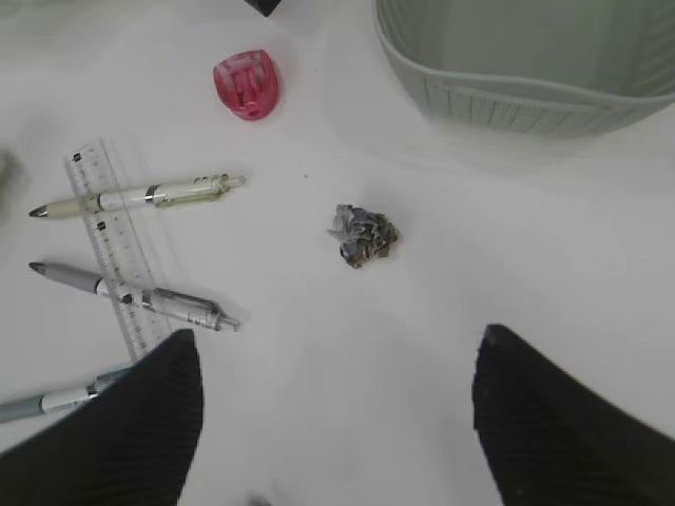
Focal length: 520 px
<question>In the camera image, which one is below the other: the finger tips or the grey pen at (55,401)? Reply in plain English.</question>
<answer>The grey pen at (55,401) appears below the finger tips in the camera image.</answer>
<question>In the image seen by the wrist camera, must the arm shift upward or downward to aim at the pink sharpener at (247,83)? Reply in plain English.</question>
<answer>To point right at the pink sharpener at (247,83), the image-frame shift for the gripper is up.</answer>
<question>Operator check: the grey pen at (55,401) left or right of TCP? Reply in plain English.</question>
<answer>To center on the grey pen at (55,401), the arm must translate left.</answer>
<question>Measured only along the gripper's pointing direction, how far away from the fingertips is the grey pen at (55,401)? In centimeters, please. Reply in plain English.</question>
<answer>Only counting the approach direction, the grey pen at (55,401) is forward of the fingertip plane by 15.8 cm.</answer>
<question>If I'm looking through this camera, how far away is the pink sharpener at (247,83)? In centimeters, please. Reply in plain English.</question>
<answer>In camera coordinates, the pink sharpener at (247,83) has a depth of 32.3 cm.</answer>
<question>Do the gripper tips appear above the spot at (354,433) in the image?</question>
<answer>Yes.</answer>
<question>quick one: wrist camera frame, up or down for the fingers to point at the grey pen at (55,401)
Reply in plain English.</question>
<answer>Going by the hand-eye camera, the hand must shift toward the grey pen at (55,401) down.</answer>
